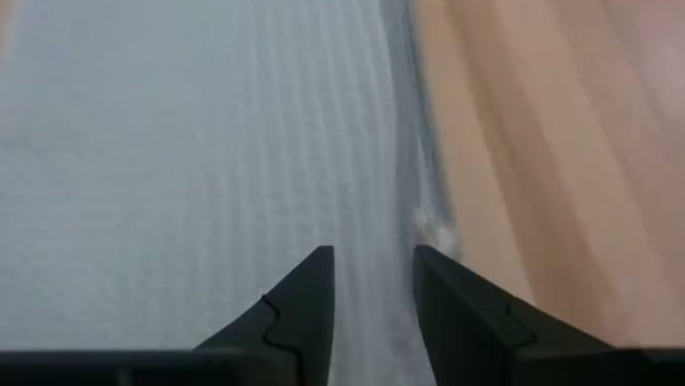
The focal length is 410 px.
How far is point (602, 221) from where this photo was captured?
145 millimetres

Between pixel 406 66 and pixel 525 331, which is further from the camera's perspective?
pixel 406 66

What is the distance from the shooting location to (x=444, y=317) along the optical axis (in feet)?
0.271

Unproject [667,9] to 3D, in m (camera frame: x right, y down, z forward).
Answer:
(0.142, -0.080, 0.179)

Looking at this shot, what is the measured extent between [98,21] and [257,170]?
0.346 feet

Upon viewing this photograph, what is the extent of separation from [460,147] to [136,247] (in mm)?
124

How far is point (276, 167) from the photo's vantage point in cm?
15.5

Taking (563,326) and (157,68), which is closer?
(563,326)

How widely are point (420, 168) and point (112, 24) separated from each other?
148 millimetres

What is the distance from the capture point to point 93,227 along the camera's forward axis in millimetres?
145

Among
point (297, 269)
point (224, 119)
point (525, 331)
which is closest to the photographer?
point (525, 331)

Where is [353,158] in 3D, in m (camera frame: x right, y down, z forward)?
(0.004, -0.013, 0.158)

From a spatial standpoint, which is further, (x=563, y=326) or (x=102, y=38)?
(x=102, y=38)

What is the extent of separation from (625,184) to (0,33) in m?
0.264

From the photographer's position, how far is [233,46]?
174mm

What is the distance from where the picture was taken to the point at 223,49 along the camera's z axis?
17.4 centimetres

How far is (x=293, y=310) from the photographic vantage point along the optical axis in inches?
2.73

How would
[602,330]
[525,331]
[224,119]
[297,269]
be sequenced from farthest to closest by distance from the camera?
[224,119] > [602,330] > [297,269] > [525,331]

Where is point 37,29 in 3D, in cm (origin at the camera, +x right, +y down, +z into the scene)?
(-13.5, -7.2, 17.9)

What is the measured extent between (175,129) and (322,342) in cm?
11.5

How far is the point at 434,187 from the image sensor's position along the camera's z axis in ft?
0.504

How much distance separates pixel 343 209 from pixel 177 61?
95 mm

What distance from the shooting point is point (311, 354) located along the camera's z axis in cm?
6.6
